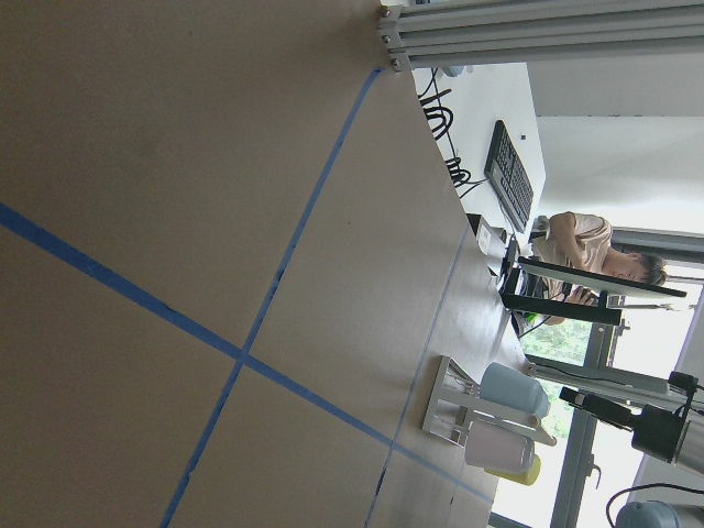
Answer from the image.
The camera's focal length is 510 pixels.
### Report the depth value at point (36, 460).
30.9 cm

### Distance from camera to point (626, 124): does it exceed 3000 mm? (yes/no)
no

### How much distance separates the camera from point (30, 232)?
28.8 cm

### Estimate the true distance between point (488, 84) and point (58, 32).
105.3 cm

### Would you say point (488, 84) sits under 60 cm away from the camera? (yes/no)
no

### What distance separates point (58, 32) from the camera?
28.5 cm

